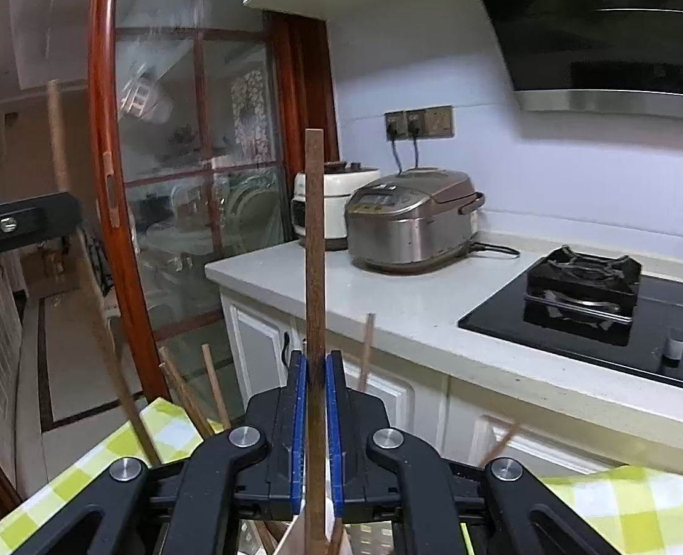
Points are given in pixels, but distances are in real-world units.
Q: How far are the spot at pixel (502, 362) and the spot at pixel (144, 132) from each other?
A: 111.2 centimetres
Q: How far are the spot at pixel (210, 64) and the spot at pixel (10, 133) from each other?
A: 438.3 centimetres
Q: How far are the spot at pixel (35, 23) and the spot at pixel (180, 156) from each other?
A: 309.5 centimetres
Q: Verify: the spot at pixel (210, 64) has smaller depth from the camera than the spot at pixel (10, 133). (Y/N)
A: Y
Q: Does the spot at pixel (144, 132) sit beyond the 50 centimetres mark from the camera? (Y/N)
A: Y
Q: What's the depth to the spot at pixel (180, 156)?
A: 109.6 centimetres
